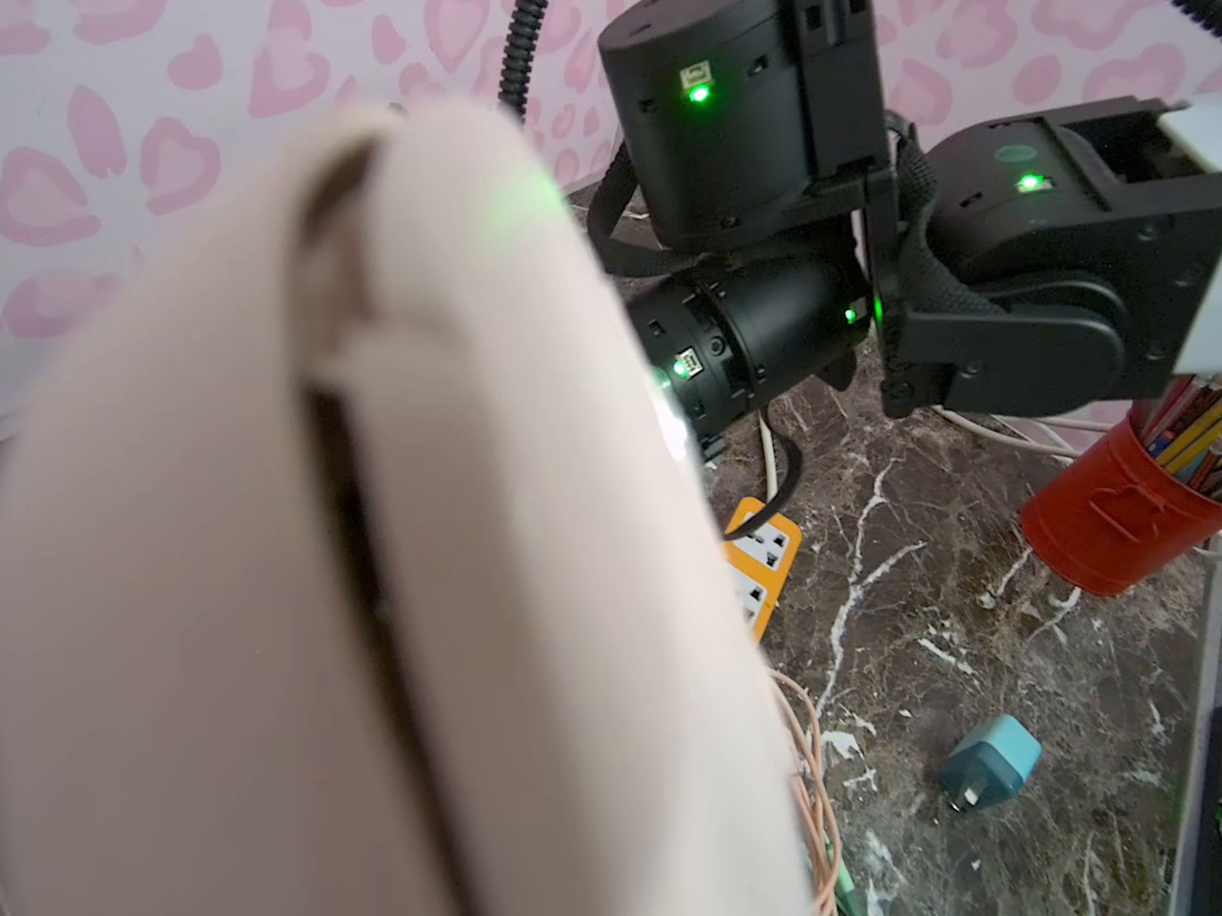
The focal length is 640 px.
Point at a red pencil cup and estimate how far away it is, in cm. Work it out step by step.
Location: (1112, 521)
Opposite edges: (1059, 574), (1172, 477)
Size in pixels = √((1172 − 1059)² + (574 − 477)²) = 149 px
Physical size ≈ 11.0 cm
Distance from the camera = focal length × physical size / size in pixels = 640 × 11.0 / 149 = 47.2 cm
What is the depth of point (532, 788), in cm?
5.6
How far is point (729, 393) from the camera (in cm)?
19.7
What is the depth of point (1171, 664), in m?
0.489
